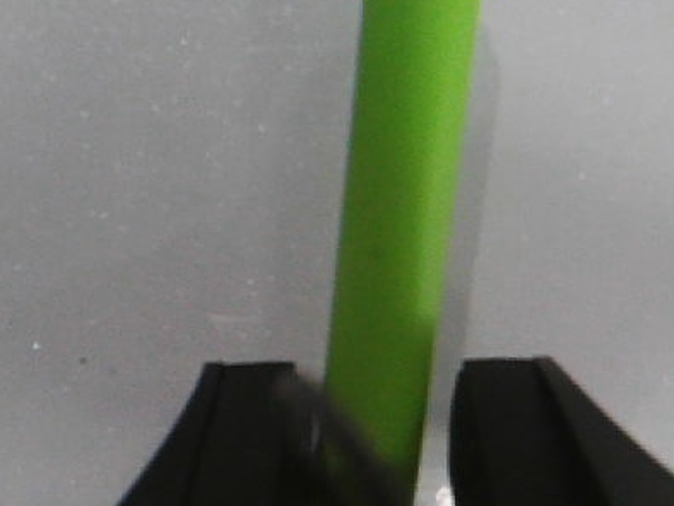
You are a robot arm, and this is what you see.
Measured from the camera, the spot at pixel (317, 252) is twelve centimetres away.
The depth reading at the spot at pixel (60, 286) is thirteen centimetres.
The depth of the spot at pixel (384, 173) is ten centimetres.
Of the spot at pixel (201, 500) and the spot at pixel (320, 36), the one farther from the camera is the spot at pixel (320, 36).
